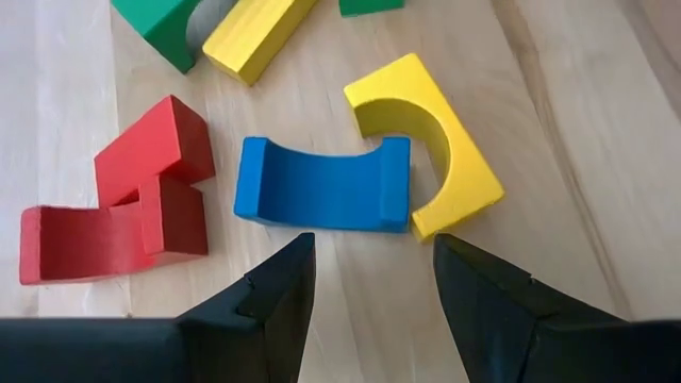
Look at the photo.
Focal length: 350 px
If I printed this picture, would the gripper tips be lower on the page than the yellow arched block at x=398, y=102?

yep

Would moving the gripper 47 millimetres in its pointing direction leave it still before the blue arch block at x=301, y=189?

nope

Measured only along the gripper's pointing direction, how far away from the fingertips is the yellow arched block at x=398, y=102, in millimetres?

30

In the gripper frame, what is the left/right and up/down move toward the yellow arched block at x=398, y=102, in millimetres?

right 9, up 44

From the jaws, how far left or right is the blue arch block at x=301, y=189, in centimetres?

left 2.6

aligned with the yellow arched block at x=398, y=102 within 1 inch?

nope

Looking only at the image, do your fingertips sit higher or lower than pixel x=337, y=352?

higher

